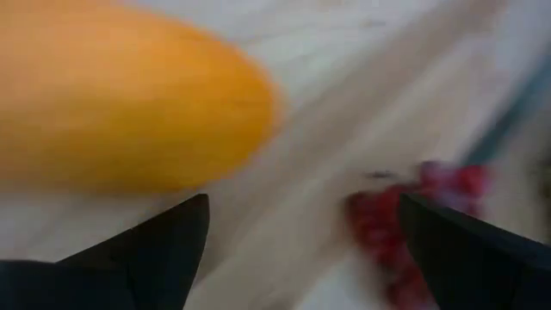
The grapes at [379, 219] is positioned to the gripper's right.
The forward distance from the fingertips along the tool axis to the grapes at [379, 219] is 0.041 m.
